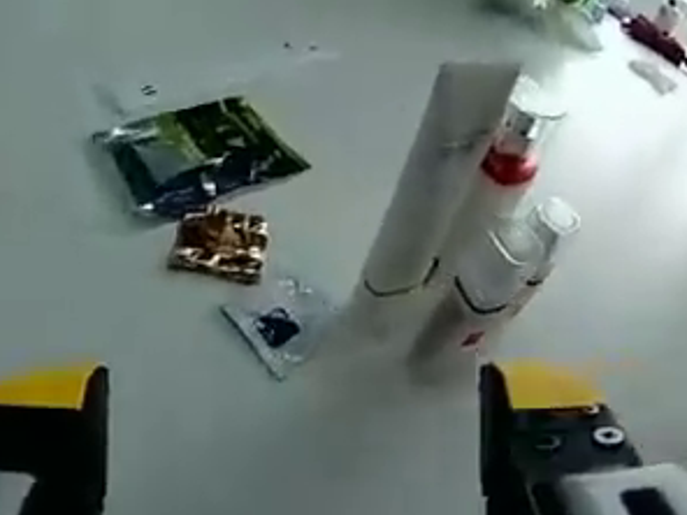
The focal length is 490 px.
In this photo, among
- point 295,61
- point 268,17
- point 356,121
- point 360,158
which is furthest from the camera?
point 268,17

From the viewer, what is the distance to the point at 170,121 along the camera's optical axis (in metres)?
0.41

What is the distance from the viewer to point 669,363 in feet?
1.18

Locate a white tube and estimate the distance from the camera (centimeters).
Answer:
(437,172), 23.4 centimeters

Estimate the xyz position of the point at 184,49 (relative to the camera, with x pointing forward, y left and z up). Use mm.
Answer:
(501, 182, 233)

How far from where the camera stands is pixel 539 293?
1.257ft

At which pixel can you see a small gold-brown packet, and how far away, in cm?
(217, 247), 33.3 cm

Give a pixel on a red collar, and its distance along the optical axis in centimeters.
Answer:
[504,161], 25.7 centimeters

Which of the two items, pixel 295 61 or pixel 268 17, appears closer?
pixel 295 61

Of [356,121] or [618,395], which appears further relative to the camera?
[356,121]

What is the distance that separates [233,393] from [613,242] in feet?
1.30

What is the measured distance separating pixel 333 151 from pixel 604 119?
48.5 centimetres

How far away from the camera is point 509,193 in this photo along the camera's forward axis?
0.872ft

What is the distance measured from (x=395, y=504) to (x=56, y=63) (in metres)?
0.51

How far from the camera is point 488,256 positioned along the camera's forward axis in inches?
9.29

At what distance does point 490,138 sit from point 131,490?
0.26 m

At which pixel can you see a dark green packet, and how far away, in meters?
[198,149], 0.391 meters

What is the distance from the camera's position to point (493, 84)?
0.695ft

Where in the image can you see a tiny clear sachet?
[277, 325]

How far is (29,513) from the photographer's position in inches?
2.29

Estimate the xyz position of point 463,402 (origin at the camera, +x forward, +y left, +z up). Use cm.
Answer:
(30.2, -7.7, -9.6)

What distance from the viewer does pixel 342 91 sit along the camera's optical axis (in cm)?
51.7
